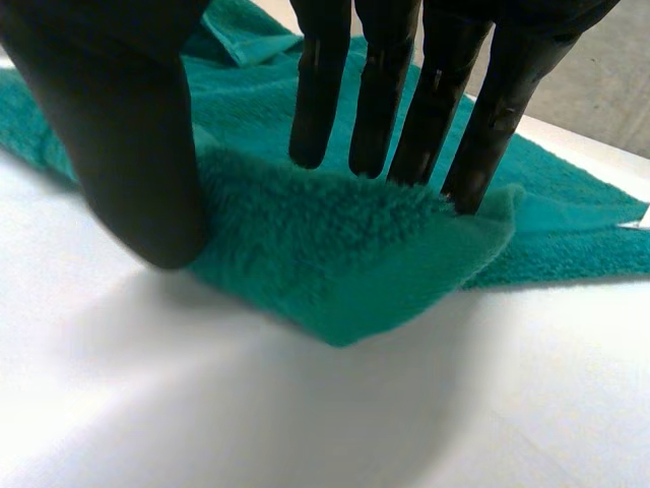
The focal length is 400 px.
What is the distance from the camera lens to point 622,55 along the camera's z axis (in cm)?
48.7

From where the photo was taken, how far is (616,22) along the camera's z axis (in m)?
0.484

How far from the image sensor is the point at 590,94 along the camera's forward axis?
20.43 inches

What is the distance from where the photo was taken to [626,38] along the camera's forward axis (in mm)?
481

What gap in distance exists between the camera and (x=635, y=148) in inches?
19.60
